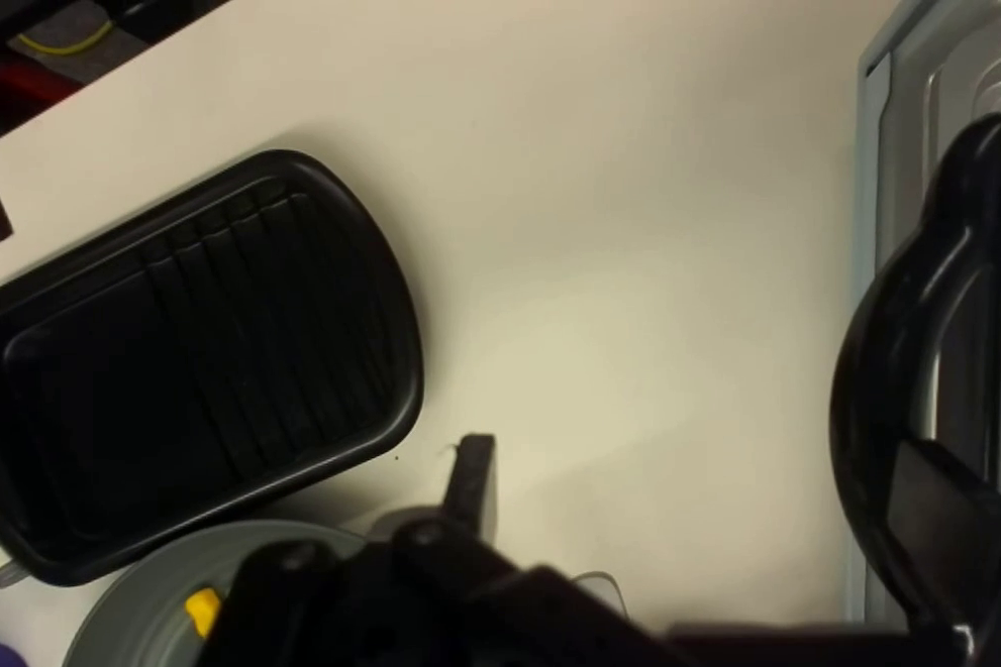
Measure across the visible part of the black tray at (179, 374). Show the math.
True size: about 15.2 cm
Opposite edges: (108, 232), (246, 507)
Size in the image = sqrt((246 - 108)^2 + (507 - 232)^2) = 308 px
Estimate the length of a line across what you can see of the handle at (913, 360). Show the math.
True size: about 10.2 cm
Opposite edges: (870, 564), (962, 130)
Size in the image = sqrt((962 - 870)^2 + (564 - 130)^2) = 444 px
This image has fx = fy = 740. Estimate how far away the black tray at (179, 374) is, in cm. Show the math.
Distance = focal length * true size / size in the image = 740 * 15.2 / 308 = 36.5 cm
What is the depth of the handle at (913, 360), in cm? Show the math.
Distance = focal length * true size / size in the image = 740 * 10.2 / 444 = 17.0 cm
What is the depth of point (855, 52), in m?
0.339
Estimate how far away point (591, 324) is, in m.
0.364
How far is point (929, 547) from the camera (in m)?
0.144
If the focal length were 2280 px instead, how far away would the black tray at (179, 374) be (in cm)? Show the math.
Distance = focal length * true size / size in the image = 2280 * 15.2 / 308 = 112.5 cm
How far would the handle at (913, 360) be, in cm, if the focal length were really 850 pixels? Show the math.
Distance = focal length * true size / size in the image = 850 * 10.2 / 444 = 19.5 cm
